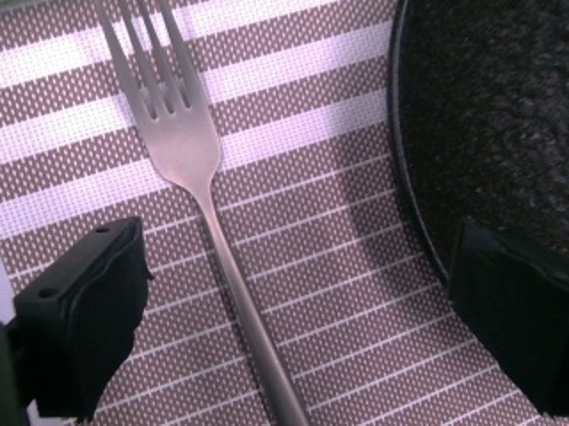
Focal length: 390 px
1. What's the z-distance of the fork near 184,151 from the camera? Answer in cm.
It's roughly 12.7 centimetres from the lens.
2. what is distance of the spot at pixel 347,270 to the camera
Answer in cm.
It's 13.9 centimetres away.
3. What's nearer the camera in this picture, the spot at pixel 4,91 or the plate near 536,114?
I'd say the spot at pixel 4,91.
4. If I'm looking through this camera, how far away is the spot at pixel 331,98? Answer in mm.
137 millimetres or so.
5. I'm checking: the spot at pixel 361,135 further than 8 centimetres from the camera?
yes
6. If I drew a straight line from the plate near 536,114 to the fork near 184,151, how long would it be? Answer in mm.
approx 125 millimetres
